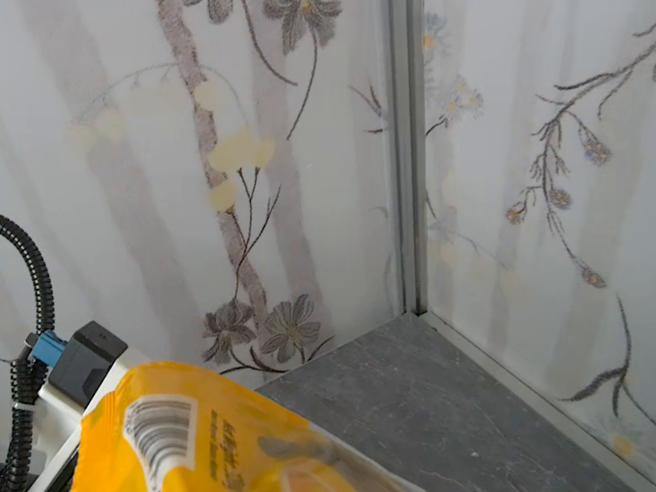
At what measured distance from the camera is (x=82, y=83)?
0.495 m

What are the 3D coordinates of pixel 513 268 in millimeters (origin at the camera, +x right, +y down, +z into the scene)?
(211, 28, 698)

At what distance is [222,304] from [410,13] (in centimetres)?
41.0

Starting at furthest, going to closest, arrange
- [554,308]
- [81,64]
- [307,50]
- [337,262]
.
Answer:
[337,262] > [554,308] > [307,50] > [81,64]

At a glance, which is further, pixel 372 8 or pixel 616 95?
pixel 372 8

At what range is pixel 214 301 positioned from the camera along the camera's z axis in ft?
2.287

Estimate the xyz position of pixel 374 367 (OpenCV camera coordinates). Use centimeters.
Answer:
(5.9, 16.3, 75.9)

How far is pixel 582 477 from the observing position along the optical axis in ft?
2.014

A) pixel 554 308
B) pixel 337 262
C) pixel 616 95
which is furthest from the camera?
pixel 337 262

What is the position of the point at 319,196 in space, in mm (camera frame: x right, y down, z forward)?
(-17, -62, 719)

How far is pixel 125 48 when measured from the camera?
508mm

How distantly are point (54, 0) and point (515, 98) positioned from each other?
47.8 centimetres

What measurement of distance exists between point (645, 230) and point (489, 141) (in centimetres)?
17.5

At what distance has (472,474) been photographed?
622mm

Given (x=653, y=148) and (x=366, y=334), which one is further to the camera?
(x=366, y=334)

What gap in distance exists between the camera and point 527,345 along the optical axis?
0.722m

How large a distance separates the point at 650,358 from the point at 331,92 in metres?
0.421

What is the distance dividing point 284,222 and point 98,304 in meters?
0.272

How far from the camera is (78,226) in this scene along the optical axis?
1.802ft

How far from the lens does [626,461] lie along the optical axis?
645mm

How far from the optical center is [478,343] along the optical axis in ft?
2.620

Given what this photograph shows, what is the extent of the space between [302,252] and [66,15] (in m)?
0.419
